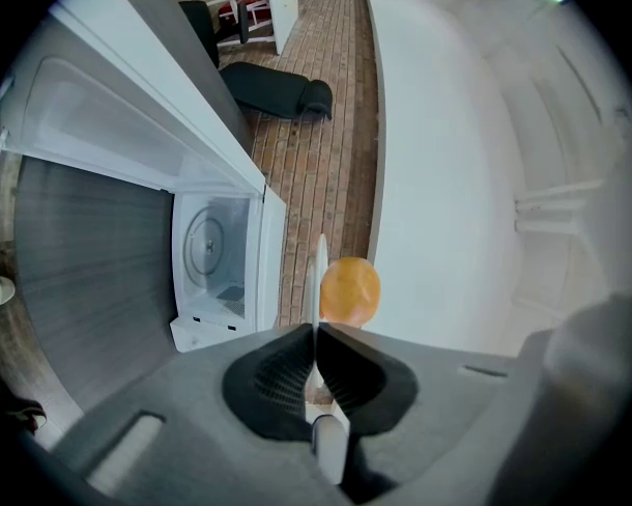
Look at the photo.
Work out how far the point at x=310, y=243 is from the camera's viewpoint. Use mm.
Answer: 818
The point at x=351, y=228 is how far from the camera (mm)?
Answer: 819
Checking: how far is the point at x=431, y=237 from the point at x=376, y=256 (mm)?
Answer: 340
